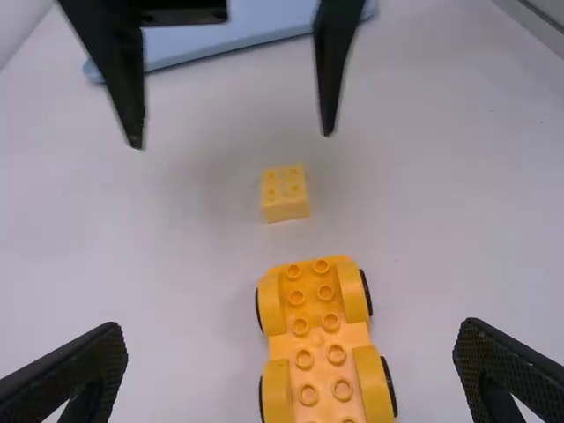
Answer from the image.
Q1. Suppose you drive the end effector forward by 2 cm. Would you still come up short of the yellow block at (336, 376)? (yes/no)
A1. yes

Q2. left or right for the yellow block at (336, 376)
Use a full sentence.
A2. With the gripper as reference, the yellow block at (336, 376) sits to the right.

